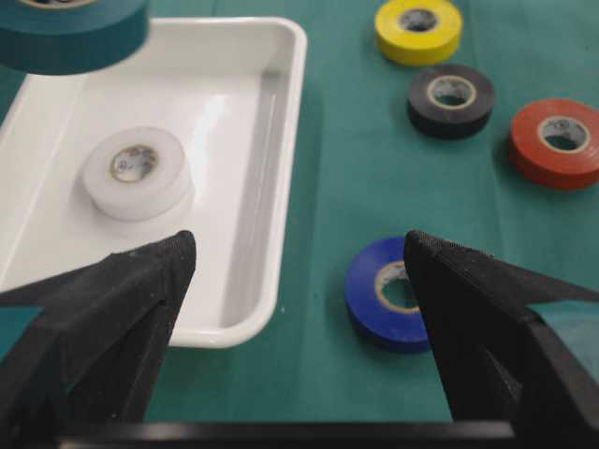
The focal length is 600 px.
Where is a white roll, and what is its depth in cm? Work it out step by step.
Position in the image: (136, 171)
Edge pixels: (91, 197), (183, 151)
Apparent size = sqrt((183 - 91)^2 + (197 - 151)^2) = 103 px
Physical size: about 7.5 cm
Distance from the camera = focal length * physical size / apparent size = 600 * 7.5 / 103 = 43.7 cm
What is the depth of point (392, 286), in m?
0.389
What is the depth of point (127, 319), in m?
0.116
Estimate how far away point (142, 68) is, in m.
0.533
